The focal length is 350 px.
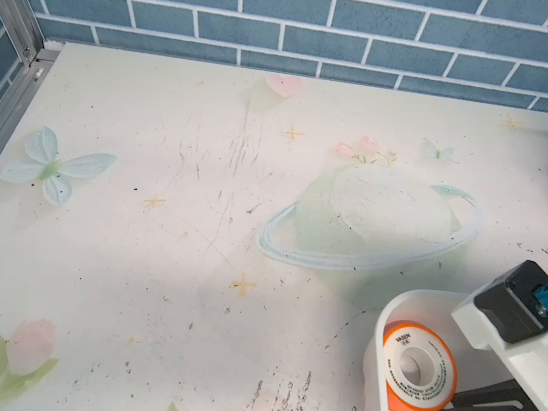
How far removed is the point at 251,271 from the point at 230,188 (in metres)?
0.105

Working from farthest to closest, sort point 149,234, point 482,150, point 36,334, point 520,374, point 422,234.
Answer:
1. point 482,150
2. point 422,234
3. point 149,234
4. point 36,334
5. point 520,374

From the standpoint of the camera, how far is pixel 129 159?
1.414ft

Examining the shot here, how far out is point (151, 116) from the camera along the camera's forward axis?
47.6 centimetres

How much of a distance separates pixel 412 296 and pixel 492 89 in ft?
1.433

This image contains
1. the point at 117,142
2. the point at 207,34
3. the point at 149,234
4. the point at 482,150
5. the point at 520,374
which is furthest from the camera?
the point at 207,34

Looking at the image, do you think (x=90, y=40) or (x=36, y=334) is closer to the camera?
(x=36, y=334)

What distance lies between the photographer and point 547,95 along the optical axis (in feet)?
1.898

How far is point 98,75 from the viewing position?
20.19 inches

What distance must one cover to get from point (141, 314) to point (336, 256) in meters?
0.205

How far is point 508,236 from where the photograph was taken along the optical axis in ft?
1.371

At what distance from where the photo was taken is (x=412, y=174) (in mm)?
461

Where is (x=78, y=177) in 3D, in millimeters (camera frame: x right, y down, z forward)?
(-223, -27, 407)

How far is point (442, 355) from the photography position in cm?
28.5

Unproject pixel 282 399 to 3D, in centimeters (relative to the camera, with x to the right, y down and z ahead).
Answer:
(0.8, 15.8, 28.8)

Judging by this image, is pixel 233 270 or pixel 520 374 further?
pixel 233 270

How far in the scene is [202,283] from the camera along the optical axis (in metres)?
0.344

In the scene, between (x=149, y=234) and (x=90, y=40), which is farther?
(x=90, y=40)

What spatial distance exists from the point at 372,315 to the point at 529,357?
163mm

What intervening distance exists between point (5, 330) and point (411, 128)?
52.2 centimetres

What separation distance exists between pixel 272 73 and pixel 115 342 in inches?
16.17

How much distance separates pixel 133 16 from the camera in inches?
21.66

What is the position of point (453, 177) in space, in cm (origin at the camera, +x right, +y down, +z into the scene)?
(23.1, -2.9, 46.6)
